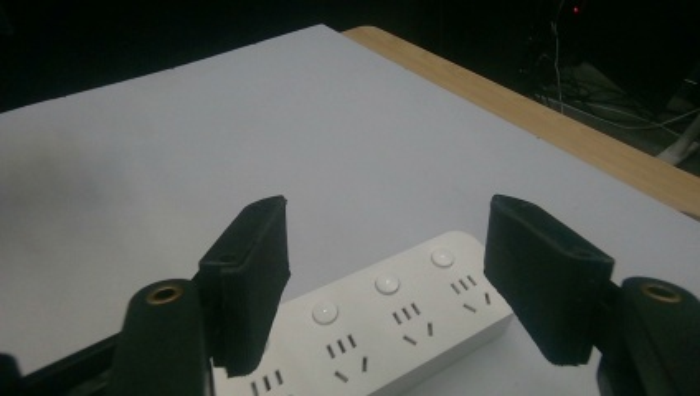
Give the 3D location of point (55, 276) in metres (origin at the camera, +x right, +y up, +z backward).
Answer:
(-0.214, -0.057, -0.260)

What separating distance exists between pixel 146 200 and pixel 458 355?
0.279 m

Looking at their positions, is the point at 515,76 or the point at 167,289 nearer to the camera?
the point at 167,289

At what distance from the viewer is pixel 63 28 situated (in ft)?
1.498

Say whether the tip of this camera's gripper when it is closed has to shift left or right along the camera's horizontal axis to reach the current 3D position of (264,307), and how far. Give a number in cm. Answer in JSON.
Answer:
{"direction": "left", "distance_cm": 2.8}

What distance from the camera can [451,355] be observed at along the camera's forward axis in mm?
203

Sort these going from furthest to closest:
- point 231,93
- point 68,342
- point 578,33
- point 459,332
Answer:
point 578,33 > point 231,93 > point 68,342 > point 459,332

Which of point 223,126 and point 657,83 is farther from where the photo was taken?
point 657,83

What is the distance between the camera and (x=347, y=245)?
0.920 ft

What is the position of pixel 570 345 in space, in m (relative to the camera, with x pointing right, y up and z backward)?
(0.045, -0.030, -0.072)

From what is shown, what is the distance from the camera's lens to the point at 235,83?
0.461m

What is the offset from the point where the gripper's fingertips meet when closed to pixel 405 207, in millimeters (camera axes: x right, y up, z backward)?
(40, 1, -196)

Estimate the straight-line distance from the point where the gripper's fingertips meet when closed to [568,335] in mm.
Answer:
57

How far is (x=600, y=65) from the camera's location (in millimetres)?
1673

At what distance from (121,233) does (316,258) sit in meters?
0.161

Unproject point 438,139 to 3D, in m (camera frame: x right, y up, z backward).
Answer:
(0.094, 0.063, -0.375)

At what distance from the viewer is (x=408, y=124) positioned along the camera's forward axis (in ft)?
1.295

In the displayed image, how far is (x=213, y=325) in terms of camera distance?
0.068 m

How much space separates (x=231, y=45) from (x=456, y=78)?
1.228 feet

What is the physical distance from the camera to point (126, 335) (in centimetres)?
5.4

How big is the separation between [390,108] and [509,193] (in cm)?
17.0

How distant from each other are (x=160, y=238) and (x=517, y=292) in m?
0.275

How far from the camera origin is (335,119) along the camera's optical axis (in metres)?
0.403

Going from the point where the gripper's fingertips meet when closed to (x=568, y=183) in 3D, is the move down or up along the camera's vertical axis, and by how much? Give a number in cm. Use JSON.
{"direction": "up", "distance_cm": 2.2}

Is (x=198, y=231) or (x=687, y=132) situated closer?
(x=198, y=231)

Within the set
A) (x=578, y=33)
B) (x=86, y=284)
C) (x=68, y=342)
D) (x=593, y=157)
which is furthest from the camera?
(x=578, y=33)

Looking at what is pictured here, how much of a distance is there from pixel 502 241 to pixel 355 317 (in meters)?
0.131
